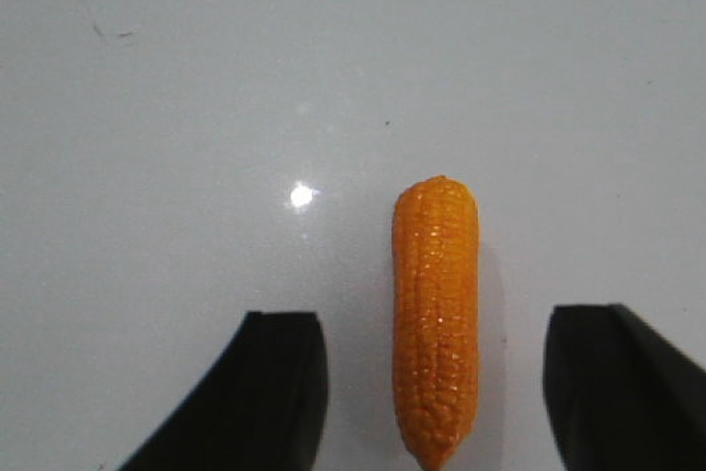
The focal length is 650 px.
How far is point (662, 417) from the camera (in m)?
0.085
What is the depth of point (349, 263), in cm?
35.5
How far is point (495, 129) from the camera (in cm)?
39.5
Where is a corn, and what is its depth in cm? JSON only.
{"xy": [434, 222], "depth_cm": 31.5}
